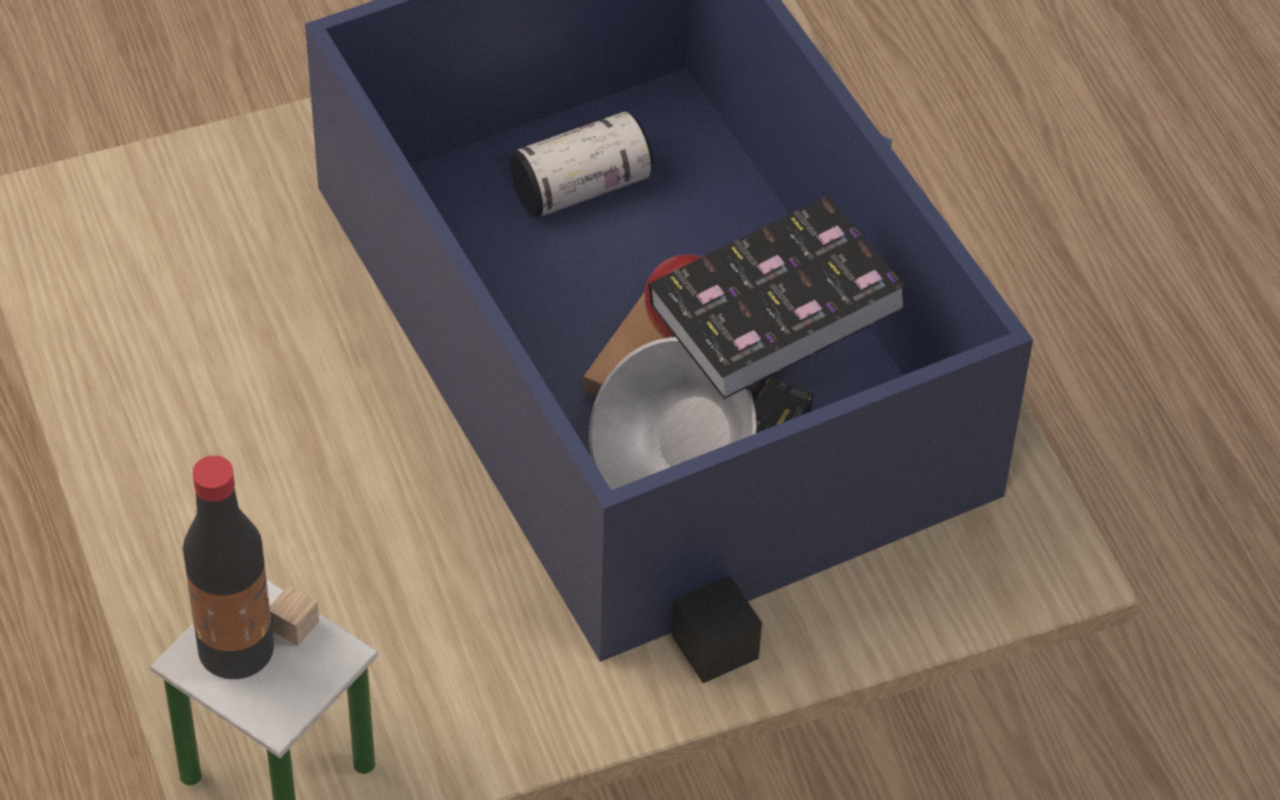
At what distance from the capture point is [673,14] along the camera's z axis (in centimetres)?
315.0

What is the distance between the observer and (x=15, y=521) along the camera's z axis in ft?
11.900

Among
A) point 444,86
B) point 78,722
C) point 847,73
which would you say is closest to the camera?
point 444,86

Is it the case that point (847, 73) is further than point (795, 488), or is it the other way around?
point (847, 73)

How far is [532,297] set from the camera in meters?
3.032

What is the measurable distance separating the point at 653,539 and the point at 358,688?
0.891ft

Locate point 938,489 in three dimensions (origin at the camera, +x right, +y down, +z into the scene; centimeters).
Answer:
(25.9, 7.8, 284.2)

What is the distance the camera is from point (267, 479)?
9.510ft

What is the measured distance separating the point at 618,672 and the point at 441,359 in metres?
0.339

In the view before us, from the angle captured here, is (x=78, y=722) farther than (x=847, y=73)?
No

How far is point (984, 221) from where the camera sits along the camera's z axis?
393.4 cm

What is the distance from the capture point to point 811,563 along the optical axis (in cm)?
283.3

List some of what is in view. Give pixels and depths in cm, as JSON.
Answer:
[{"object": "bottle", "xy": [226, 577], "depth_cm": 246.2}, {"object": "can", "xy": [581, 164], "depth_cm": 305.7}]

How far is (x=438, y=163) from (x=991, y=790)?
2.959ft

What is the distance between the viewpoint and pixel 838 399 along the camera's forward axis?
9.730ft

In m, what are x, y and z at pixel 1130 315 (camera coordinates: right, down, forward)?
(0.575, -0.099, 3.849)

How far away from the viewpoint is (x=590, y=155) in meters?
3.060

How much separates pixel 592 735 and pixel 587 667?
0.068 meters
